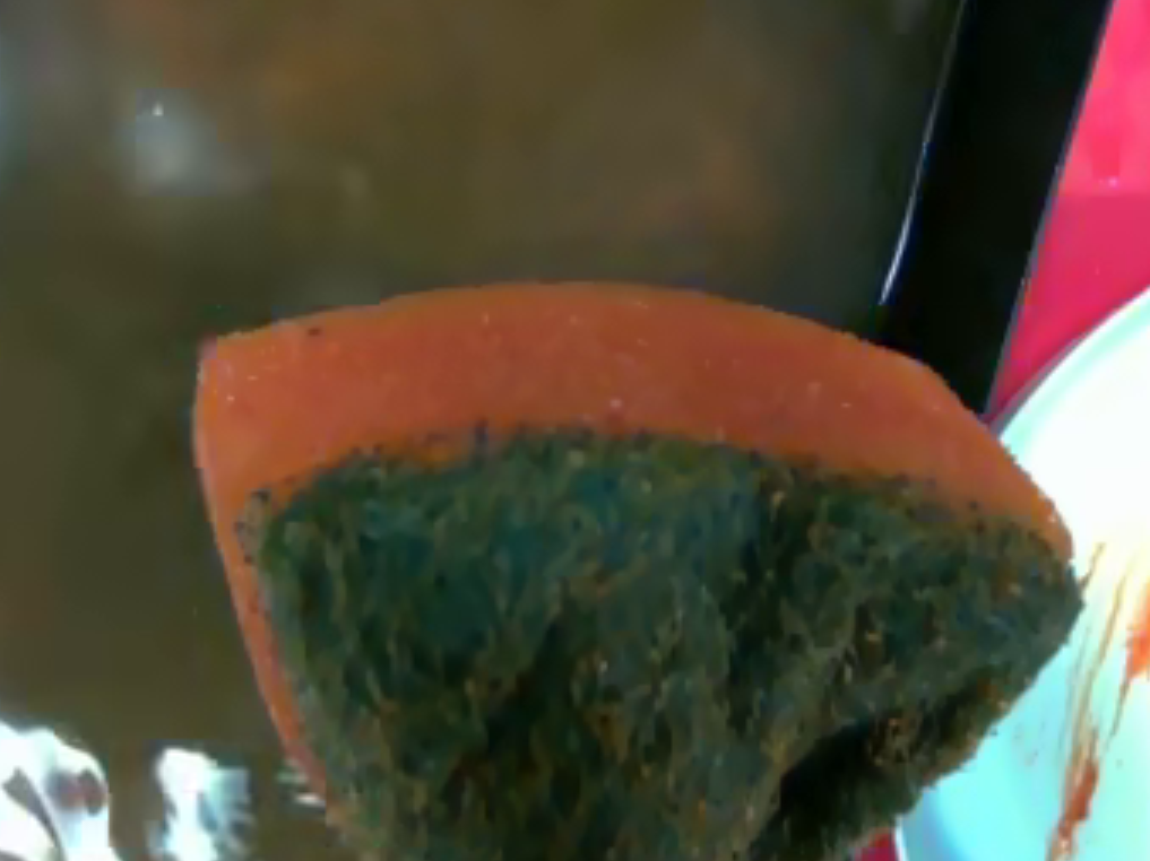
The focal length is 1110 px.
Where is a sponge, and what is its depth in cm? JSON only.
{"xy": [632, 618], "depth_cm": 6.7}
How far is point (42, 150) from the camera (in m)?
0.170
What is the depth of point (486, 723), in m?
0.068
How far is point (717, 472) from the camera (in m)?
0.068
